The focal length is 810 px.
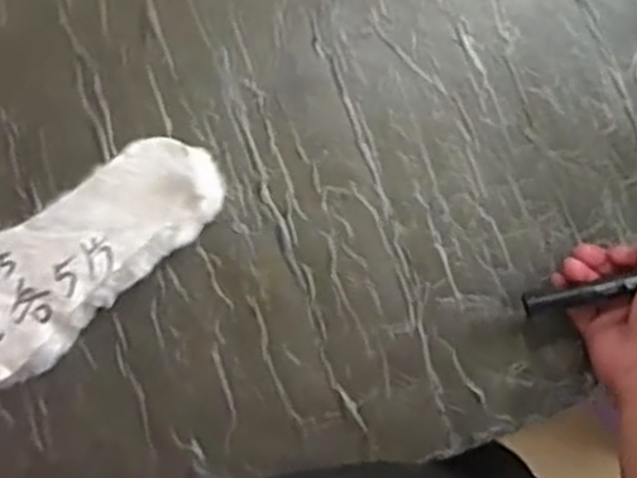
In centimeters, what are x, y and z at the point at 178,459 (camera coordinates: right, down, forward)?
(-9.6, 15.0, 57.8)

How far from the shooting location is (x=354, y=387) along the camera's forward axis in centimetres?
58.3

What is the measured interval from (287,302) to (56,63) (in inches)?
9.95

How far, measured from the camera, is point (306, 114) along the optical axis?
61.0cm

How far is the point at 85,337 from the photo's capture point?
588 millimetres

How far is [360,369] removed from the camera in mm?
585

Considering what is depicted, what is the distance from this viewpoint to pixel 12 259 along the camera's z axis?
1.910 ft

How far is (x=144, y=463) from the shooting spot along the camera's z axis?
57.8 centimetres

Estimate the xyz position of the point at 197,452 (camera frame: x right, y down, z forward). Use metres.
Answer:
(-0.083, 0.146, 0.580)

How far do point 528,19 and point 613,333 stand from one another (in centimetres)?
24.9

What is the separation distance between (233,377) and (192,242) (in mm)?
100

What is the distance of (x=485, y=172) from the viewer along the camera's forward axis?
1.989 ft

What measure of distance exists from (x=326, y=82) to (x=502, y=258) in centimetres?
18.7

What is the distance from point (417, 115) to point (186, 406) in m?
0.271

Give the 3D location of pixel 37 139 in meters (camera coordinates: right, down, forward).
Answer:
(-0.209, -0.075, 0.606)

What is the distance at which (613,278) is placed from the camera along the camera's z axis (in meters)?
0.559

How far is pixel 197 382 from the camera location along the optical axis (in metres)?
0.588

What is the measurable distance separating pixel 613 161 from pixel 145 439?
1.294 ft
